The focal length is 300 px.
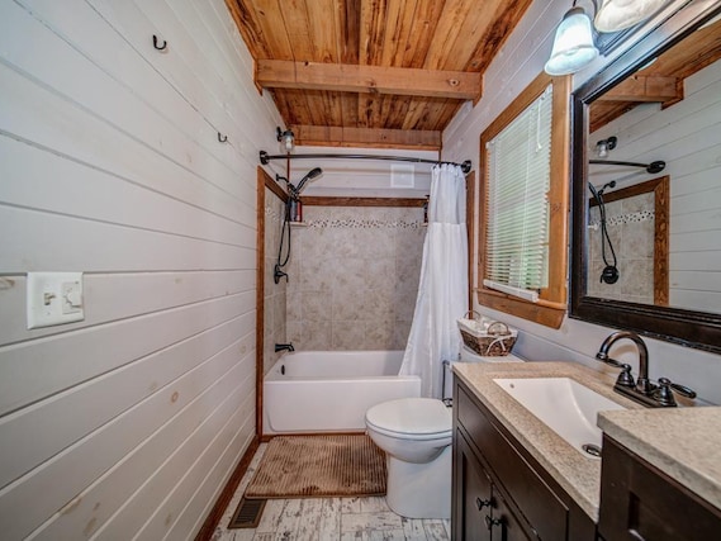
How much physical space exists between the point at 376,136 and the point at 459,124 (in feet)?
2.77

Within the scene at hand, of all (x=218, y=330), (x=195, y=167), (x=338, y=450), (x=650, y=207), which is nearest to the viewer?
(x=650, y=207)

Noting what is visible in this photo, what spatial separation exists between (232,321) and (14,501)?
114 centimetres

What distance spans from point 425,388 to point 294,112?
101 inches

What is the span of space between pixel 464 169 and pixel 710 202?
1.70 metres

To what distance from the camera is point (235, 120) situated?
1.78 m

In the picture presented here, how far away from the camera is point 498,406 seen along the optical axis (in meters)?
0.83

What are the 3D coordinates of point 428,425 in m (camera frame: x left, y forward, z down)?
(-0.36, 1.54, 0.80)

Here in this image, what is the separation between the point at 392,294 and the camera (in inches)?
123

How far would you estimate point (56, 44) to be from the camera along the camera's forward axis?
29.0 inches

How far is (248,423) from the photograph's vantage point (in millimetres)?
2109

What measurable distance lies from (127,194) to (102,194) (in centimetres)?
9

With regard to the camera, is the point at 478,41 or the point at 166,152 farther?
the point at 478,41

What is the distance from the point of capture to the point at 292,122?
292cm

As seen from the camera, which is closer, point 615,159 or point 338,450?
point 615,159

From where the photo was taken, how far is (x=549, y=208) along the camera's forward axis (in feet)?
4.37

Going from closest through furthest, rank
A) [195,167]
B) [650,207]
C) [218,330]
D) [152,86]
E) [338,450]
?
[650,207], [152,86], [195,167], [218,330], [338,450]

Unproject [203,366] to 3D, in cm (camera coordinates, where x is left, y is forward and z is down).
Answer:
(72, 143, 45)

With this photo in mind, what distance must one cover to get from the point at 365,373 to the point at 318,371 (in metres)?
0.45

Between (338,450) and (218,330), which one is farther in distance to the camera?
(338,450)

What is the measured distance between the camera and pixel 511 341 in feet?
5.14

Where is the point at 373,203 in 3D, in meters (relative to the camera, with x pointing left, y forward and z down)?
(-0.14, 3.08, -0.69)

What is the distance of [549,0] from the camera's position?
137cm
